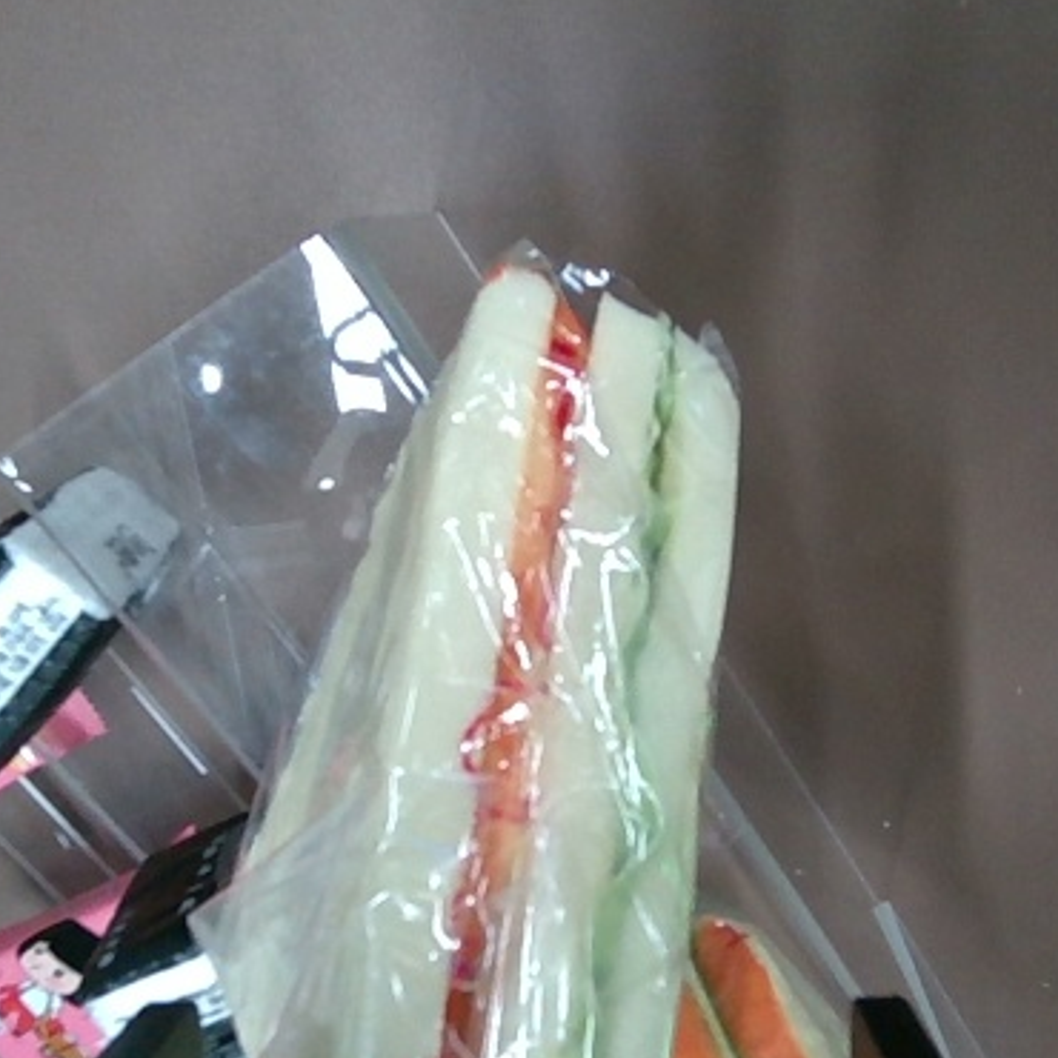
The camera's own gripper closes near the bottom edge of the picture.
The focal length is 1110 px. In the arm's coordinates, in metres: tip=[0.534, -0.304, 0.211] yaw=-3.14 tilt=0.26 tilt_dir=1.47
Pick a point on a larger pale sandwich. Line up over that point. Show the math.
Larger pale sandwich: at (510, 859)
Going straight down, the gripper lands at: (538, 1008)
Offset right in the picture ≈ -0.002 m
Offset up in the picture ≈ 0.028 m
Picture right, in the arm's axes = (cos(yaw), sin(yaw)) = (cos(-3.14), sin(-3.14)) = (-1.000, -0.002)
Picture up, in the arm's axes = (-sin(yaw), cos(yaw)) = (0.002, -1.000)
Move = offset right * picture right + offset up * picture up = -0.002 * (-1.000, -0.002) + 0.028 * (0.002, -1.000) = (0.002, -0.028) m
New position = tip + move = (0.534, -0.304) + (0.002, -0.028) = (0.536, -0.332) m
Length of the move = sqrt(0.002^2 + (-0.028)^2) = 0.028 m
Lined up already (within 0.02 m)? 0.028 >= 0.02, so no
